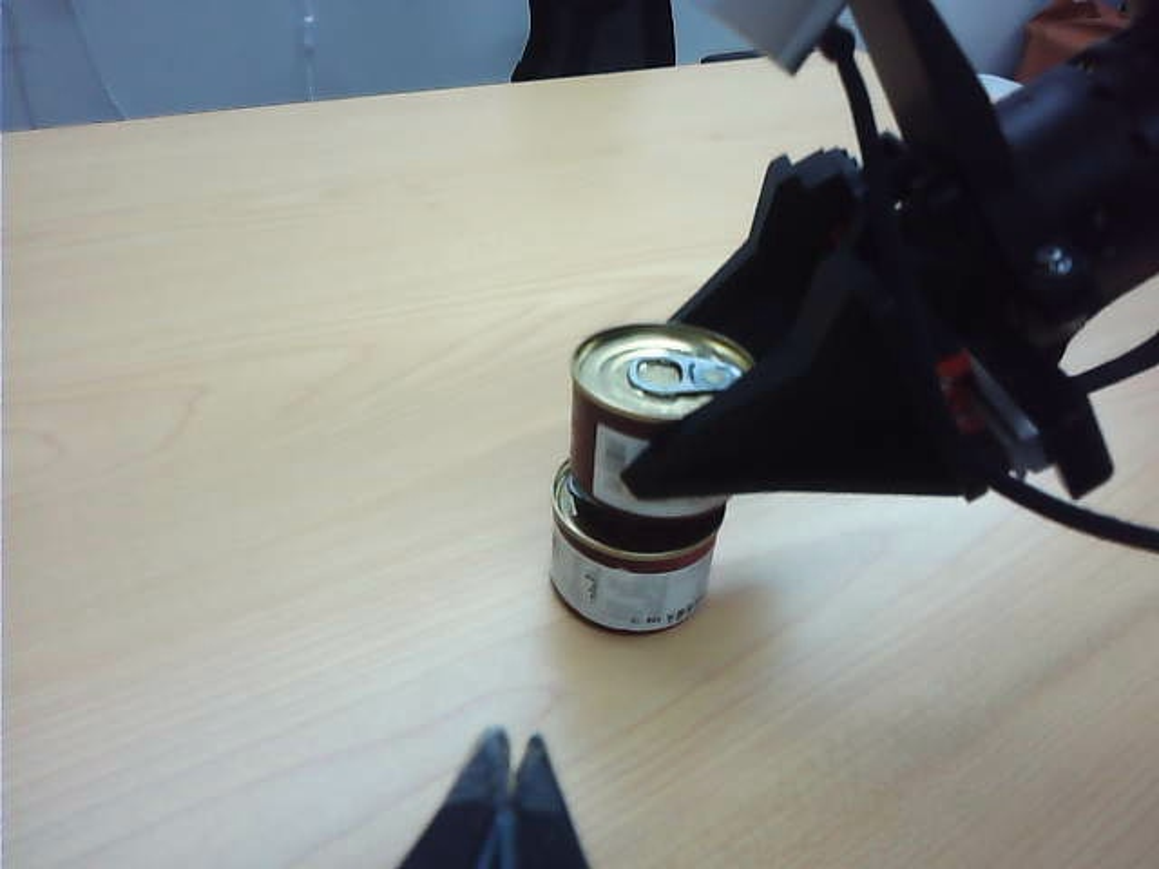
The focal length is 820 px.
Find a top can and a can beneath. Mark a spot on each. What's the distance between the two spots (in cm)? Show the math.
Top can: pixel (658, 372), depth ≈ 23.4 cm
Can beneath: pixel (625, 589), depth ≈ 24.6 cm
Offset across the image ≈ 6.5 cm
Depth offset = 24.6 - 23.4 = 1.2 cm
Straight-line distance = sqrt(offset across the image^2 + depth offset^2) = sqrt(6.5^2 + 1.2^2) = 6.6 cm
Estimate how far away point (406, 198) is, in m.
0.531
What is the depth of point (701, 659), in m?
0.256
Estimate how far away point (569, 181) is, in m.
0.571
